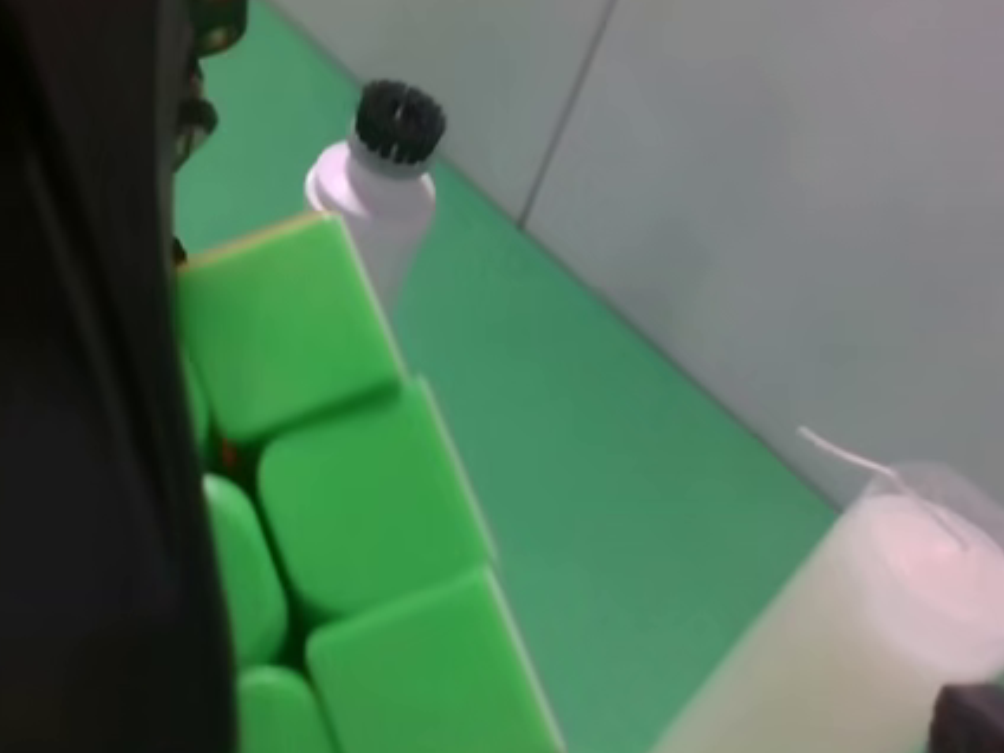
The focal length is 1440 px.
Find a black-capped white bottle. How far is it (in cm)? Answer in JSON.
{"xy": [375, 188], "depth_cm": 42.6}
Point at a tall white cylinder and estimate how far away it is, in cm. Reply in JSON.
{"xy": [813, 721], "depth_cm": 33.9}
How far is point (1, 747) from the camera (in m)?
0.121
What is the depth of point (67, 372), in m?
0.124
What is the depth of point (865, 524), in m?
0.326
